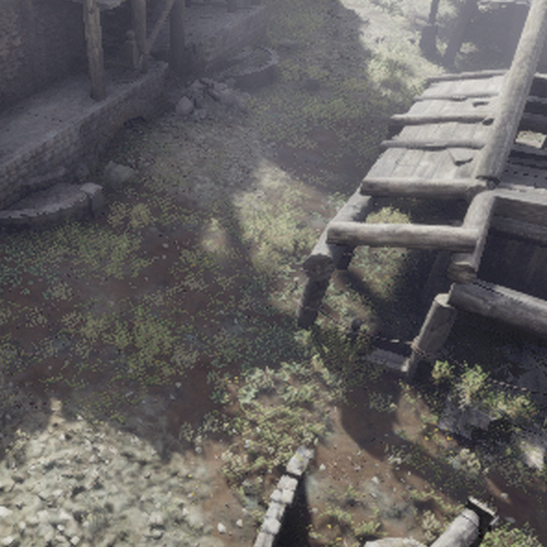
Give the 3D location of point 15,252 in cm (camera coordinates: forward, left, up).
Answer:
(1233, 574, 46)

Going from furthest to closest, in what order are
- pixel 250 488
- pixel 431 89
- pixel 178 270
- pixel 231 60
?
pixel 231 60, pixel 431 89, pixel 178 270, pixel 250 488

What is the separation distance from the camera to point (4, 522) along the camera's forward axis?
8319 millimetres

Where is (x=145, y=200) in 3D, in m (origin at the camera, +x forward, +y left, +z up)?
(14.91, 3.37, 1.91)

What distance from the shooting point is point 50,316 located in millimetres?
11337

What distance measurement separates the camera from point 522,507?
10.4m

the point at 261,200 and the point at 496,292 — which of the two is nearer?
the point at 496,292

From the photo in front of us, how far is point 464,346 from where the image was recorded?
42.8 ft

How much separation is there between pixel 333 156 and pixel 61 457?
12762mm

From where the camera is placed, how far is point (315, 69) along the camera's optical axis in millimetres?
23000

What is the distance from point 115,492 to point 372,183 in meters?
8.16

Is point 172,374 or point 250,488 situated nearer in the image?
point 250,488

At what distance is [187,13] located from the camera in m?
22.9

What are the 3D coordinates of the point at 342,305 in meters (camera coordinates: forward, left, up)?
(13.50, -1.37, -0.64)

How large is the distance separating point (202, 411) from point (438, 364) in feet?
15.0

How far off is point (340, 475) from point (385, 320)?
163 inches

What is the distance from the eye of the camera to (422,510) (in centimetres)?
1002

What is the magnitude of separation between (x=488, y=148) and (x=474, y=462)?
6.04 meters

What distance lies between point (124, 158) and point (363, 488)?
1047cm

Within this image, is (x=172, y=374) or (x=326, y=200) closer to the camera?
(x=172, y=374)

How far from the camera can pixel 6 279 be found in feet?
38.2

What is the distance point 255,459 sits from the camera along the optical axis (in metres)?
10.2

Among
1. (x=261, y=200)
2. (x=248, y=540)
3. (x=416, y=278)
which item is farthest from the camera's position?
(x=261, y=200)
